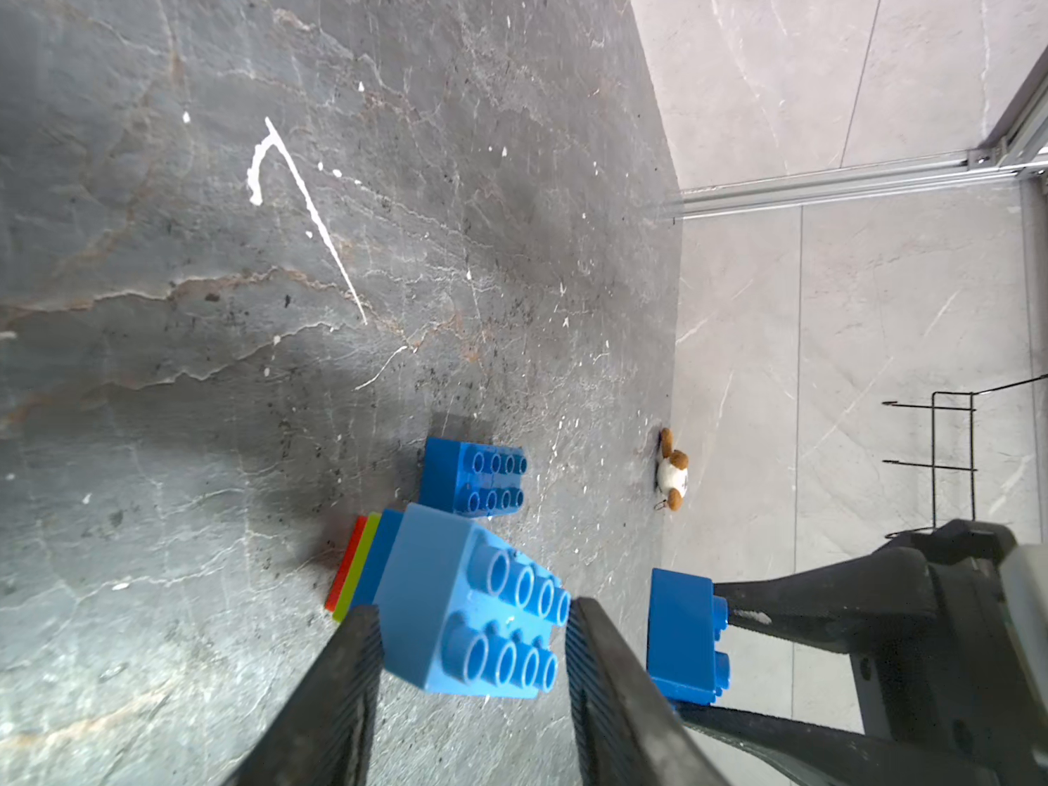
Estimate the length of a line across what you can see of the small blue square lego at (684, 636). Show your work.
True size ≈ 2.3 cm
Endpoints: (648, 636), (719, 636)
Apparent size = 719 - 648 = 71 px
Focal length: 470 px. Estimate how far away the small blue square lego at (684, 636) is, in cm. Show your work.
Distance = focal length · true size / apparent size = 470 · 2.3 / 71 = 15.2 cm
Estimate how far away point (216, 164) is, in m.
0.129
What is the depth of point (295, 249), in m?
0.151
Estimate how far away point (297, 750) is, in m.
0.061
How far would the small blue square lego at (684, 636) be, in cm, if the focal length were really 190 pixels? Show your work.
Distance = focal length · true size / apparent size = 190 · 2.3 / 71 = 6.2 cm
